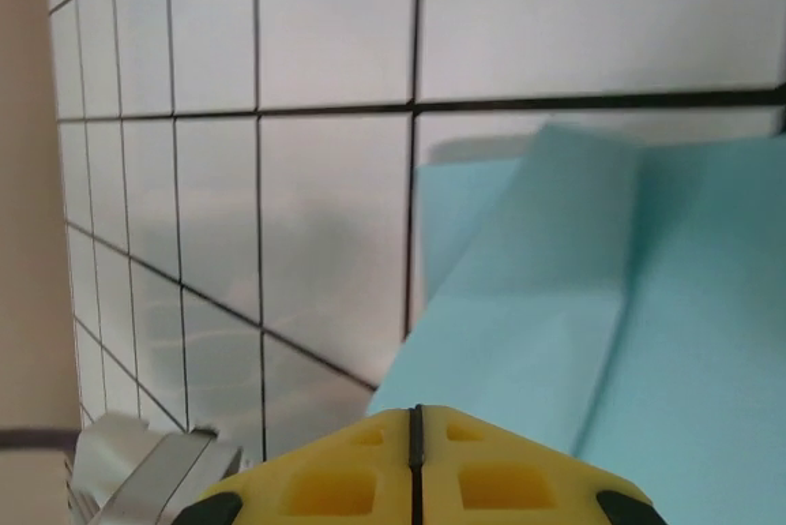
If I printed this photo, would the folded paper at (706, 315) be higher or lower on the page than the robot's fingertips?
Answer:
In the photo, the folded paper at (706, 315) appears higher than the robot's fingertips.
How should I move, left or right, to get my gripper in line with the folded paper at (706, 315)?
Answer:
Right, that's it.
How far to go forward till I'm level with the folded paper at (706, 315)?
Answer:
The folded paper at (706, 315) is 2.6 centimeters ahead.
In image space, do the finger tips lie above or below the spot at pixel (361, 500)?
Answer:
The finger tips appear above the spot at pixel (361, 500) in the shot.
